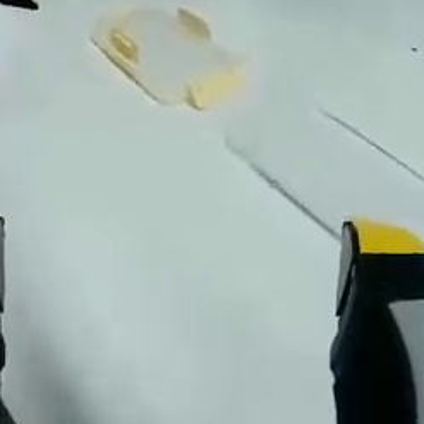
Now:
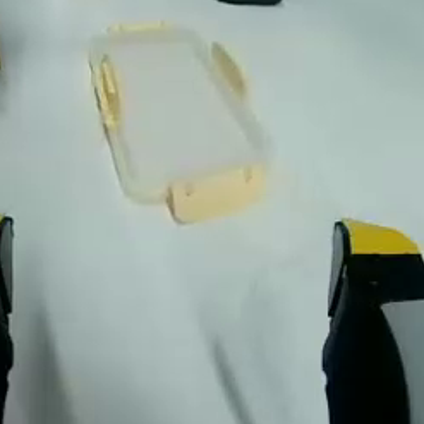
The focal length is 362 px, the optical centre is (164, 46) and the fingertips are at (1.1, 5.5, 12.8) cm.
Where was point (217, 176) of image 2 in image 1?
[212, 76]
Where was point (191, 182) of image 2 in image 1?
[199, 84]
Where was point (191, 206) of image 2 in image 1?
[204, 98]
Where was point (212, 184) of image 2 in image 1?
[211, 82]
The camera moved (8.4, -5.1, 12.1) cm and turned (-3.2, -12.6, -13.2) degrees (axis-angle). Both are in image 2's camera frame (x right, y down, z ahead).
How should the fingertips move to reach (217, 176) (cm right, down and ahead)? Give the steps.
Same point in image 1: (212, 76)
Lens distortion: small
Corrected for the turn = (212, 76) rotated by (3.2, 12.6, 13.2) degrees = (289, 77)
Shift in y = 77 - 176 = -99 px
Pixels from centre = 77 - 46 = 31 px
Depth = (focal length * move down - pixels from centre * move ahead) / shift = (362 * (-5.1) - 31 * 12.1) / (-99) = (-1846.2 - 375.1) / (-99) = -2221.3 / (-99) = 22.4 cm
Right of the camera ≈ 3.4 cm
Down from the camera ≈ 8.5 cm
From the fingertips = (right, down, depth) - fingertips = (3.4, 8.5, 22.4) - (1.1, 5.5, 12.8) = (2.3, 3.0, 9.6) cm
Between the fingers? no
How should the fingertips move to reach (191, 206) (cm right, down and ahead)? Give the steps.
Same point in image 1: (204, 98)
Lens distortion: too large to triangulate
Depth by eye ≈ 20.2 cm
Right of the camera ≈ 1.6 cm
Down from the camera ≈ 9.6 cm
From the fingertips = (right, down, depth) - fingertips = (1.6, 9.6, 20.2) - (1.1, 5.5, 12.8) = (0.5, 4.1, 7.4) cm
Between the fingers? no
